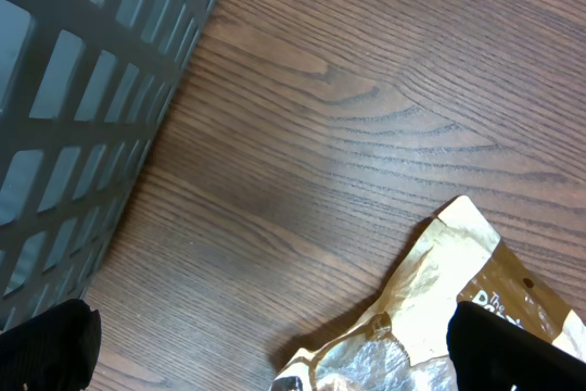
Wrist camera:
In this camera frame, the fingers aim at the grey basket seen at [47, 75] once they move up.
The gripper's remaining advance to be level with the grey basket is 1.1 in.
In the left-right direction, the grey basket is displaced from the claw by 2.3 in left.
